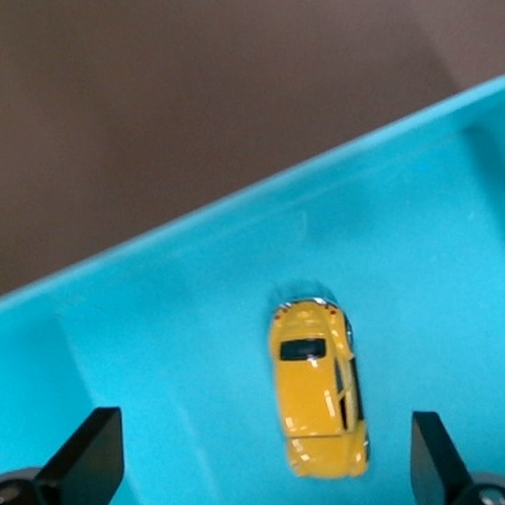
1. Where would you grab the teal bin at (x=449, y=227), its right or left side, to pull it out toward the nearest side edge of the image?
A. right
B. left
A.
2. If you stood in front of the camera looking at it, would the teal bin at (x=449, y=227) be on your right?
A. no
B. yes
A.
